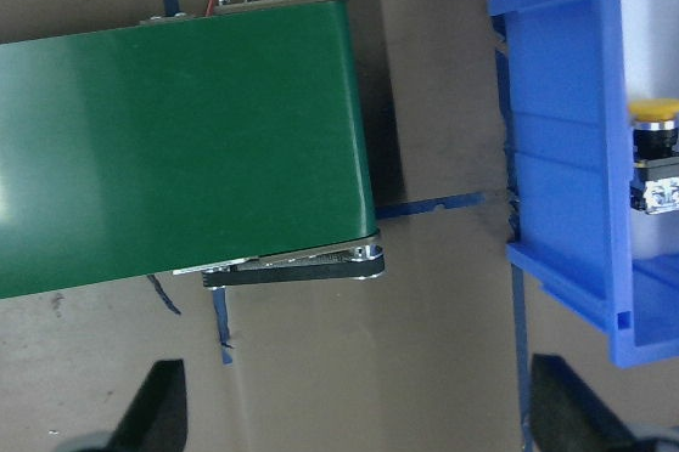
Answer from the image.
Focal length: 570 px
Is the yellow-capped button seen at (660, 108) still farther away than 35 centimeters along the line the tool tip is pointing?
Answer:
no
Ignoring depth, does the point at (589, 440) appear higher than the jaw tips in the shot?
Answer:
no
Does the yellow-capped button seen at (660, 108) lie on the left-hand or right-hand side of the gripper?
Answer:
right
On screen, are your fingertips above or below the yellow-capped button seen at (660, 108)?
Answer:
below
